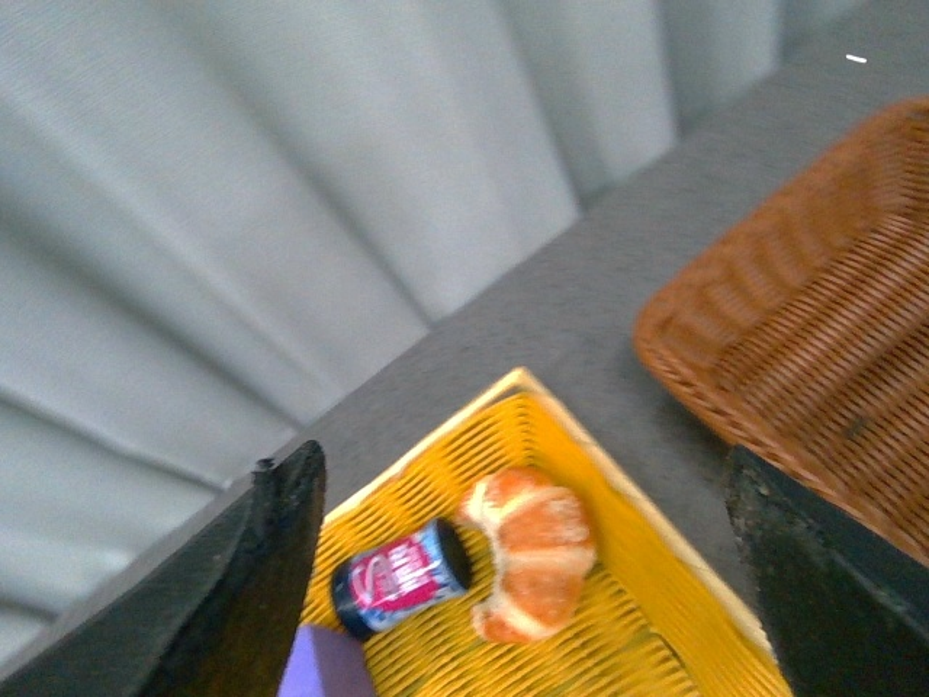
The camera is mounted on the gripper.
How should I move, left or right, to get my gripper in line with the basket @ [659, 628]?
right
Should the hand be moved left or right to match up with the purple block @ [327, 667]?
left
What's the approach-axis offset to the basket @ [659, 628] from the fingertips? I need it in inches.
4.6 inches
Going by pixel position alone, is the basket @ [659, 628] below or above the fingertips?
below
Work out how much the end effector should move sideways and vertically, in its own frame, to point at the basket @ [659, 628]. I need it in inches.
right: 3.8 inches; down: 8.4 inches
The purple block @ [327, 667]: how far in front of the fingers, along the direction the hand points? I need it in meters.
0.112 meters
